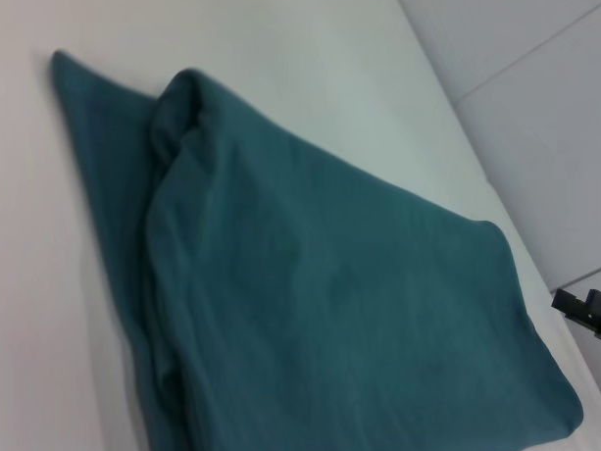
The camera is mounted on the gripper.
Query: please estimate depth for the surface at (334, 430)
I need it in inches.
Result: The surface at (334, 430) sits about 11.6 inches away.
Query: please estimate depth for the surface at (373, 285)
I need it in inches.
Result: The surface at (373, 285) sits about 16.2 inches away.
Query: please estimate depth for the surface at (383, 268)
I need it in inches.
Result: The surface at (383, 268) sits about 17.3 inches away.
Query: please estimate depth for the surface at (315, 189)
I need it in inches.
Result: The surface at (315, 189) sits about 16.1 inches away.
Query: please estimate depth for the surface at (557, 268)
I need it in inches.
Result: The surface at (557, 268) sits about 38.2 inches away.
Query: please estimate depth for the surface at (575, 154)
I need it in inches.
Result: The surface at (575, 154) sits about 38.8 inches away.
